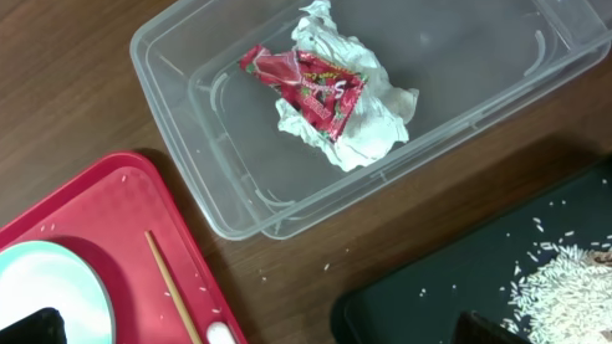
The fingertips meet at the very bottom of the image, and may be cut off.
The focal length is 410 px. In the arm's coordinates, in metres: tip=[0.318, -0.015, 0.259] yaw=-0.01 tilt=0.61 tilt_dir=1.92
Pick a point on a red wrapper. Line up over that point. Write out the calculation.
Red wrapper: pixel (320, 87)
Spot straight below the gripper: (331, 264)
Gap right in the image ≈ -0.003 m
Gap up in the image ≈ 0.143 m
Image right, in the arm's axes = (cos(yaw), sin(yaw)) = (cos(-0.01), sin(-0.01)) = (1.000, -0.010)
Image up, in the arm's axes = (-sin(yaw), cos(yaw)) = (0.010, 1.000)
Move = gap right * image right + gap up * image up = -0.003 * (1.000, -0.010) + 0.143 * (0.010, 1.000) = (-0.002, 0.143) m
Goal = tip + move = (0.318, -0.015) + (-0.002, 0.143) = (0.316, 0.128) m
Distance to move = sqrt((-0.002)^2 + 0.143^2) = 0.143 m
Lined up to begin with (within 0.02 m)? 0.143 >= 0.02, so no
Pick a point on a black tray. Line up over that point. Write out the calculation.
Black tray: pixel (392, 324)
Spot straight below the gripper: (331, 264)
Gap right in the image ≈ 0.048 m
Gap up in the image ≈ -0.048 m
Image right, in the arm's axes = (cos(yaw), sin(yaw)) = (cos(-0.01), sin(-0.01)) = (1.000, -0.010)
Image up, in the arm's axes = (-sin(yaw), cos(yaw)) = (0.010, 1.000)
Move = gap right * image right + gap up * image up = 0.048 * (1.000, -0.010) + (-0.048) * (0.010, 1.000) = (0.048, -0.048) m
Goal = tip + move = (0.318, -0.015) + (0.048, -0.048) = (0.366, -0.063) m
Distance to move = sqrt(0.048^2 + (-0.048)^2) = 0.068 m
Lined up to begin with (within 0.02 m)? 0.068 >= 0.02, so no
